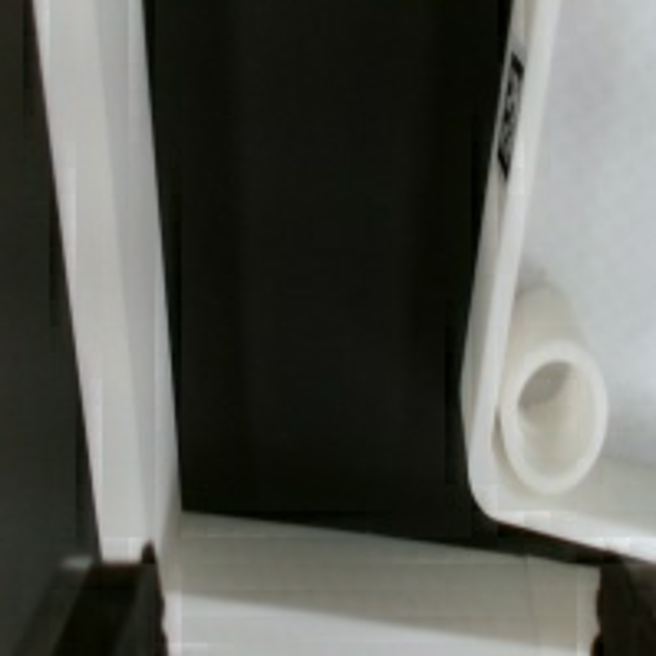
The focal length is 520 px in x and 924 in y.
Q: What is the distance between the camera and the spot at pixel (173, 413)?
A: 22.5 centimetres.
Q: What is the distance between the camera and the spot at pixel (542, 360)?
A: 17.5 centimetres.
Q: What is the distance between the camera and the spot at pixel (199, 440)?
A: 22.8 centimetres.
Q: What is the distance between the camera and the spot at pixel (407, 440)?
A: 21.5 centimetres.
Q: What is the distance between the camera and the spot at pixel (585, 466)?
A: 17.8 centimetres.
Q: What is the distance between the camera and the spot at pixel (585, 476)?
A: 19.4 centimetres.
